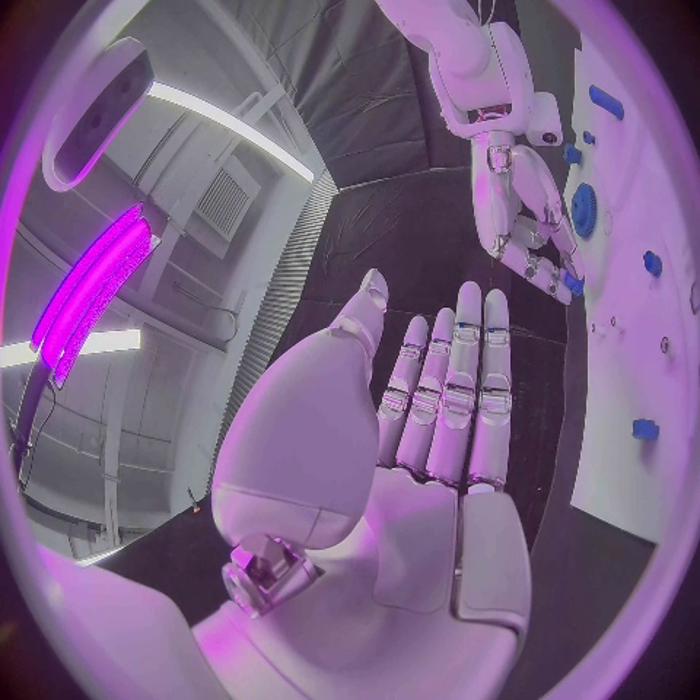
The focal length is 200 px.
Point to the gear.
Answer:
[584,209]

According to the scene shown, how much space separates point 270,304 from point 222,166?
1.443m

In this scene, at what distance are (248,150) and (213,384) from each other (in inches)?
84.80

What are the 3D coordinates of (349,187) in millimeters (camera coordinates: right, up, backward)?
(-30, 1054, -1394)

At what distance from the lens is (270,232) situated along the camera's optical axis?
77.23 inches

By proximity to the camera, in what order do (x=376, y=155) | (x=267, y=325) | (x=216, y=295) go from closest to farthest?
(x=376, y=155) → (x=267, y=325) → (x=216, y=295)

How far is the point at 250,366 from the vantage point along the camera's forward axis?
1532 mm

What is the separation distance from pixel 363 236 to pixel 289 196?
60.44 inches

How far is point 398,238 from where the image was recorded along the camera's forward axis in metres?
0.981

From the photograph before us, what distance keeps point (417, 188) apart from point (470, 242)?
1.620ft

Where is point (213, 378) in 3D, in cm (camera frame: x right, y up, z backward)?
(-141.2, -22.3, -171.7)

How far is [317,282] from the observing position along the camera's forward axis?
4.081 ft

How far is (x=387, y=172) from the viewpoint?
1.154 metres

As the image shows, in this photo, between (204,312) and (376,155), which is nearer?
(376,155)

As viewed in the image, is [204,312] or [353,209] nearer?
[353,209]

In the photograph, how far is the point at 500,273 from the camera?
64.5 centimetres

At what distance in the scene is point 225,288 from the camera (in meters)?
1.941

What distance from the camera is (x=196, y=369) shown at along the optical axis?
1781 mm
